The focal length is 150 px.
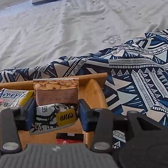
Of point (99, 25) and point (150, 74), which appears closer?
point (150, 74)

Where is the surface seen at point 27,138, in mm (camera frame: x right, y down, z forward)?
(-79, 83, 211)

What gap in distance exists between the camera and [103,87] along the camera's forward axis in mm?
280

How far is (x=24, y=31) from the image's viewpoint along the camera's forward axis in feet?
1.834

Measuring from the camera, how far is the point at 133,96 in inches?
9.87

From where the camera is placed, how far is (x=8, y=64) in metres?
0.392

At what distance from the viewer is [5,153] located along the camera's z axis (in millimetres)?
52

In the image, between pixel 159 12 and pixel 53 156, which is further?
pixel 159 12

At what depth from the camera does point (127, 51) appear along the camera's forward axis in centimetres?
31.2

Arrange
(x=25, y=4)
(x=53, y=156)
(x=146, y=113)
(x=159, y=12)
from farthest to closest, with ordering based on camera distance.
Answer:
(x=25, y=4), (x=159, y=12), (x=146, y=113), (x=53, y=156)

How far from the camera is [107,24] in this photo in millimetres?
473

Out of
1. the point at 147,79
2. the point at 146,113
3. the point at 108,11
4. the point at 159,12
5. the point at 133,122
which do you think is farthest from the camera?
the point at 108,11

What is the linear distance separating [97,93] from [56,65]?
113 mm

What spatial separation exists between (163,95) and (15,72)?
295 mm

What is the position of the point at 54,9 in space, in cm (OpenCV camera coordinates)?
(-14.0, -37.5, 71.5)

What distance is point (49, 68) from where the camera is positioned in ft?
0.990

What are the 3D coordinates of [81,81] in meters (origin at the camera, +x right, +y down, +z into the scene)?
(-0.004, -0.004, 0.271)

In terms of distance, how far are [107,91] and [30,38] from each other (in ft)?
1.185

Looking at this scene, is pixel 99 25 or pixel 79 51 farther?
pixel 99 25

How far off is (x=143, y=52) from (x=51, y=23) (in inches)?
15.29

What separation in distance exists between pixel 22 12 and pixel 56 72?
71.8cm

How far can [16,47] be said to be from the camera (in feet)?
1.543

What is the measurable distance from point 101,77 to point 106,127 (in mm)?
194
